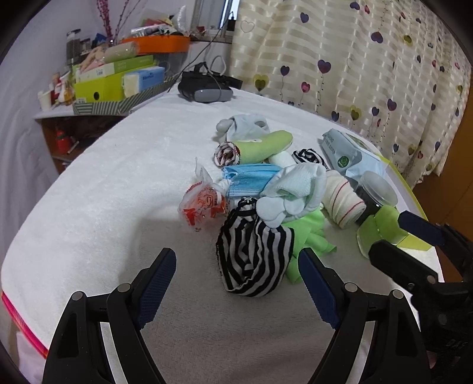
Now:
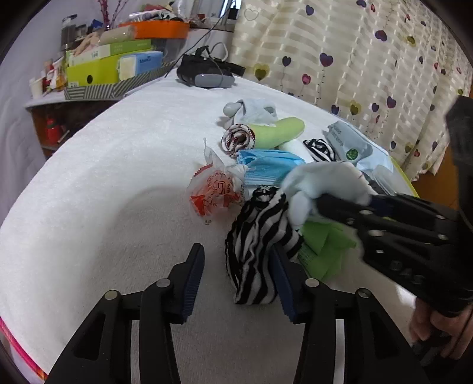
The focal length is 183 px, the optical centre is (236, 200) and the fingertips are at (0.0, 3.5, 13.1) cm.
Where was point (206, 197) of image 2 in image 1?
[196, 210]
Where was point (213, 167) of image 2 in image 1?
[203, 182]
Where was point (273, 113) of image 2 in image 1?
[265, 127]
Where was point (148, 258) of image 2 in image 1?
[147, 257]
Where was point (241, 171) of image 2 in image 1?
[224, 187]
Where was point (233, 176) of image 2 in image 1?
[217, 191]
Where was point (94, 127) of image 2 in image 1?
[102, 144]
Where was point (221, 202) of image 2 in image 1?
[209, 213]
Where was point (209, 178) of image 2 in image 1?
[199, 193]
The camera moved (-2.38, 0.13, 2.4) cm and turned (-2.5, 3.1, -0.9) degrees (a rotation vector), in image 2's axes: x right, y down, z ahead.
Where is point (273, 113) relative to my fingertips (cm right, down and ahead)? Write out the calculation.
Match in image 1: (265, 127)
Lens distortion: too large to triangulate
Depth ≈ 26.2 cm
Right of the camera ≈ 6.0 cm
Down from the camera ≈ -13.9 cm
From the fingertips = (right, down, depth) − fingertips = (6.0, -13.9, 26.2) − (0.0, 3.5, 13.1) = (6.0, -17.4, 13.1) cm
Between the fingers? no
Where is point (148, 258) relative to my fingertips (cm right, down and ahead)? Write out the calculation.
Match in image 1: (147, 257)
Lens distortion: too large to triangulate
Depth ≈ 11.6 cm
Right of the camera ≈ -6.3 cm
Down from the camera ≈ 4.1 cm
From the fingertips = (right, down, depth) − fingertips = (-6.3, 4.1, 11.6) − (0.0, 3.5, 13.1) = (-6.3, 0.6, -1.5) cm
Between the fingers? no
